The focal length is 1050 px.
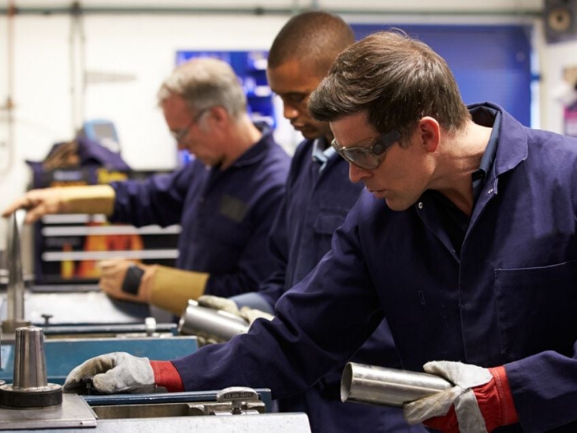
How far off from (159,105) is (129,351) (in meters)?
1.34

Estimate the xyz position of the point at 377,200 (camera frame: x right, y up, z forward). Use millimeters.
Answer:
(159, 29, 1899)

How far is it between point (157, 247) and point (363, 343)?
3.78m

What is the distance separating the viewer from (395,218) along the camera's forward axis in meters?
1.86

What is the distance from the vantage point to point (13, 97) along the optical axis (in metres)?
6.21

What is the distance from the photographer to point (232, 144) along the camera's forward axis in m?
3.24

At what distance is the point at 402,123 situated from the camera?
5.53ft

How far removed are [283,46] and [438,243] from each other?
2.68 ft

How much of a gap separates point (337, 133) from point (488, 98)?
5202mm

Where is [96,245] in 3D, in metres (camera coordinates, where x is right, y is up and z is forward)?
(-1.02, -0.16, 5.61)

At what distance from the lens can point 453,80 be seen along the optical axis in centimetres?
171

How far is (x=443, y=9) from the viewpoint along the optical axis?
675 cm

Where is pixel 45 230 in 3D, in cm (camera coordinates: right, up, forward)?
(-128, -7, 554)

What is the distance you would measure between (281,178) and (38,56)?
3.51 m

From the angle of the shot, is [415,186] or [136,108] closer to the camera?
[415,186]

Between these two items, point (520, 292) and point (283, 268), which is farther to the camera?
point (283, 268)

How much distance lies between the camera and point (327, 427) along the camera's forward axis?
2.29 meters

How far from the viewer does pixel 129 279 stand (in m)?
3.20

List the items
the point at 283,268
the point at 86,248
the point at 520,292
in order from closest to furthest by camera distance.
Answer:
1. the point at 520,292
2. the point at 283,268
3. the point at 86,248

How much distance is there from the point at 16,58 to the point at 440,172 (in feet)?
16.1

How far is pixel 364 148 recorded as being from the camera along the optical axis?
171cm

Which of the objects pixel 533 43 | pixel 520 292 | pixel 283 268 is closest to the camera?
pixel 520 292

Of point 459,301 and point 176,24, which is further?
point 176,24
